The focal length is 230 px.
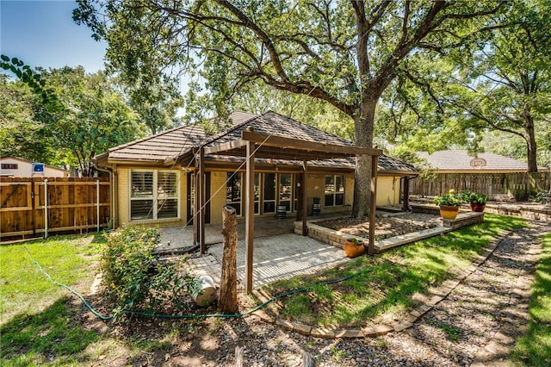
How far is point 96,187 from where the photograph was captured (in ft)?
27.2

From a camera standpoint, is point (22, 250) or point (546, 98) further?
point (546, 98)

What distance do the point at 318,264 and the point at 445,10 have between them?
916cm

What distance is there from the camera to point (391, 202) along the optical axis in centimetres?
1611

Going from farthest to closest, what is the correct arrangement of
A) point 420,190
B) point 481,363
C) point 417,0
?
1. point 420,190
2. point 417,0
3. point 481,363

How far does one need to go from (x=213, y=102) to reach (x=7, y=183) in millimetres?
6618

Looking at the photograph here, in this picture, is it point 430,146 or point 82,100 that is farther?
point 430,146

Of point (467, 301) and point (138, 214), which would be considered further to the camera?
point (138, 214)

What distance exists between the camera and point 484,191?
1709 centimetres

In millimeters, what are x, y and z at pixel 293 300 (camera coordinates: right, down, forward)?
(302, 1995, 3975)

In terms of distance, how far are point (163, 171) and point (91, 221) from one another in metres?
2.95

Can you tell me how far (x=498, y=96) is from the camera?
13.2 meters

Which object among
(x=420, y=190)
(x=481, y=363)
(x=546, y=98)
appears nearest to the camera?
(x=481, y=363)

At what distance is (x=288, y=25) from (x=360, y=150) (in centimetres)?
681

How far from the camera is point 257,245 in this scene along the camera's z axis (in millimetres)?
6863

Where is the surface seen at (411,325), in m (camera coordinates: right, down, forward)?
(2.05, 2.13, 3.49)

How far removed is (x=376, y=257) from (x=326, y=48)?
356 inches

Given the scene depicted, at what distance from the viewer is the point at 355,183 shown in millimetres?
9875

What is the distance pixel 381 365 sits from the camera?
2.72 metres

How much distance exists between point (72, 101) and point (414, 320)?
1591cm

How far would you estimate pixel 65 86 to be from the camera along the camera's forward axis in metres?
13.5

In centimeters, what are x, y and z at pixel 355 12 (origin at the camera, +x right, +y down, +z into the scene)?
(308, -661, 899)

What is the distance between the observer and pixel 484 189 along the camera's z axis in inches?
675
